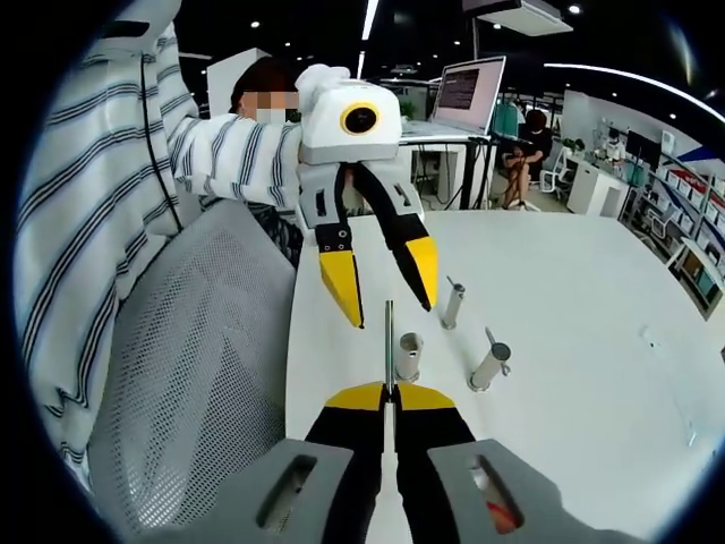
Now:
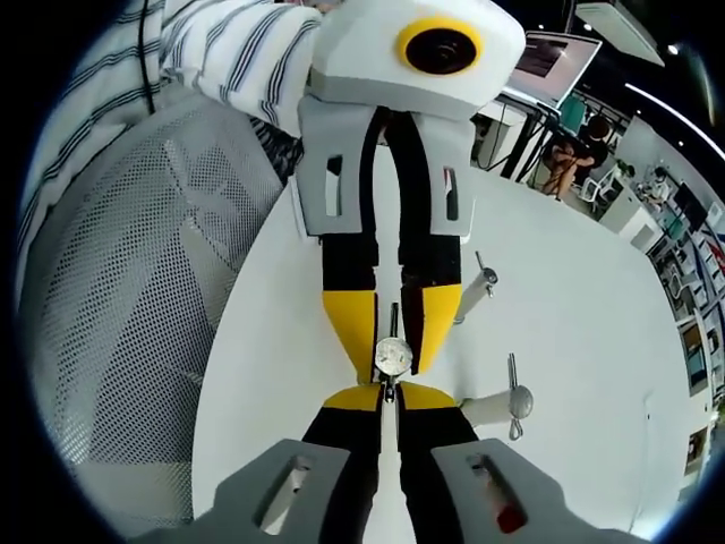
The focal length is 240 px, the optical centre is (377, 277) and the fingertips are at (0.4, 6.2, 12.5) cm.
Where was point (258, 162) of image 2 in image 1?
[273, 255]
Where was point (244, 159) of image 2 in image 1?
[262, 255]
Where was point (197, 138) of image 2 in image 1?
[225, 241]
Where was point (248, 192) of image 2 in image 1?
[272, 280]
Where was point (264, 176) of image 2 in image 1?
[279, 265]
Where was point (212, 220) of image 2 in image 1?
[254, 307]
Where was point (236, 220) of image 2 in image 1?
[270, 304]
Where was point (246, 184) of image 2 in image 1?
[269, 274]
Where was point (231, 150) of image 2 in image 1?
[252, 249]
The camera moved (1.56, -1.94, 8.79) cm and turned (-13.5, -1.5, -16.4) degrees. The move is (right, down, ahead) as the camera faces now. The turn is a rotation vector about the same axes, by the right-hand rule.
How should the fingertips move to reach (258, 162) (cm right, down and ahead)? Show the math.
Match in image 1: (273, 255)
Lens distortion: too large to triangulate
Depth ≈ 23.1 cm
Right of the camera ≈ -13.8 cm
Down from the camera ≈ -13.3 cm
From the fingertips = (right, down, depth) − fingertips = (-13.8, -13.3, 23.1) − (0.4, 6.2, 12.5) = (-14.2, -19.5, 10.6) cm
If I closed now, would that point be between the fingertips? no
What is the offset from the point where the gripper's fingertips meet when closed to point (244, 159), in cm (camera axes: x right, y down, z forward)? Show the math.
Match in image 1: (262, 255)
Lens distortion: too large to triangulate
Depth ≈ 20.9 cm
Right of the camera ≈ -14.6 cm
Down from the camera ≈ -12.9 cm
From the fingertips = (right, down, depth) − fingertips = (-14.6, -12.9, 20.9) − (0.4, 6.2, 12.5) = (-15.0, -19.1, 8.4) cm
If I closed now, would that point be between the fingertips? no
